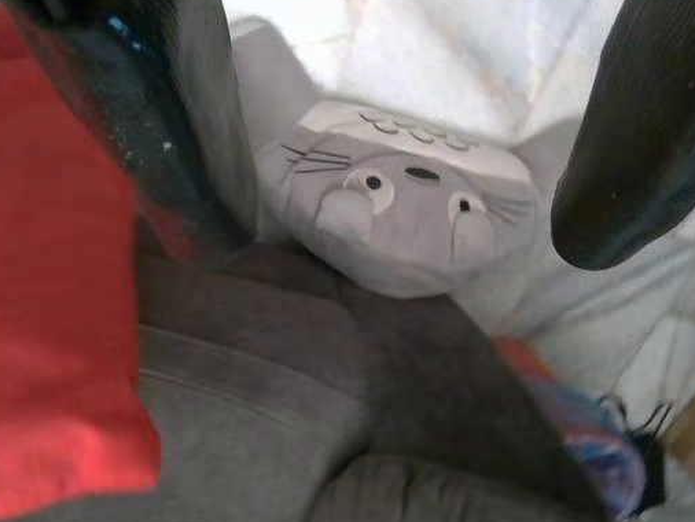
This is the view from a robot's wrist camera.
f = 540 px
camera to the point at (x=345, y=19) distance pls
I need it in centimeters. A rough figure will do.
66cm

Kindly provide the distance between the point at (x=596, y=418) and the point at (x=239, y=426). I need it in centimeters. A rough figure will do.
55cm

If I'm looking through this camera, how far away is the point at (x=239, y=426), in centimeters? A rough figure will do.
41cm

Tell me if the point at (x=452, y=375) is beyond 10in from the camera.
yes

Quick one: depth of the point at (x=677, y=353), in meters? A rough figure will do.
1.01m

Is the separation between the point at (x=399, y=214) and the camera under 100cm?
yes

